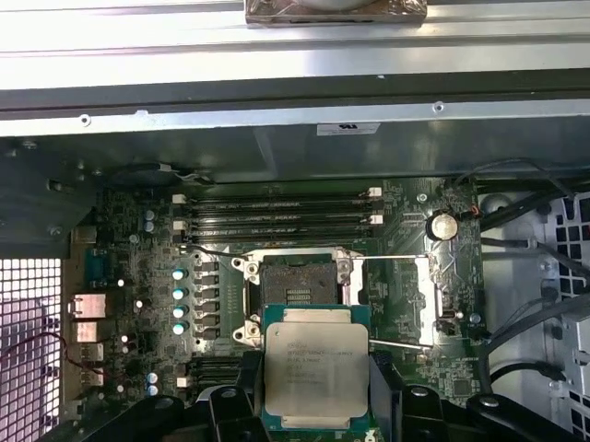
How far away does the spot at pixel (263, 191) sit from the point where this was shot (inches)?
11.4 in
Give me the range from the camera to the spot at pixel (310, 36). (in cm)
31.5 cm
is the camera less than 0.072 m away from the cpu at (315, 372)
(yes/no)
no
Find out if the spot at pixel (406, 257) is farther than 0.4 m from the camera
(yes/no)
no
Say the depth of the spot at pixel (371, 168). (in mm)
269 mm
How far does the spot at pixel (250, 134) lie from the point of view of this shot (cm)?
17.9 cm
